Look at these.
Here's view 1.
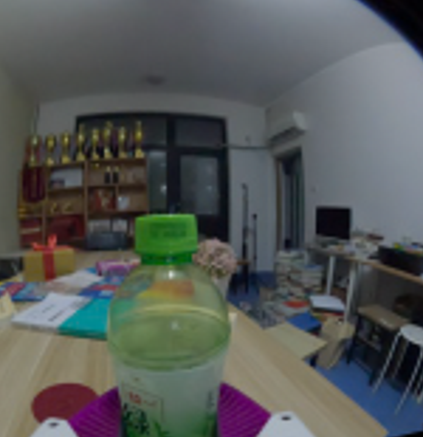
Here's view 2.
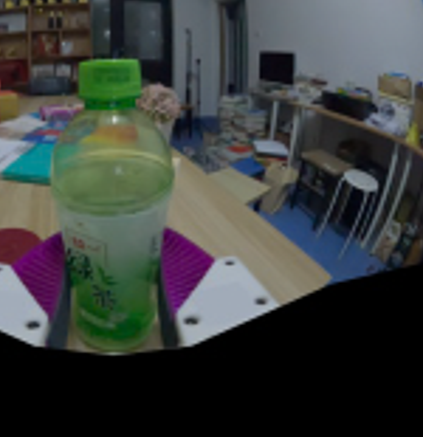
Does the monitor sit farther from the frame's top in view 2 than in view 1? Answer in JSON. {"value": "no"}
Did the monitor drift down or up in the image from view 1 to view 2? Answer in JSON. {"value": "up"}
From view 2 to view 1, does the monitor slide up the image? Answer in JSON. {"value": "no"}
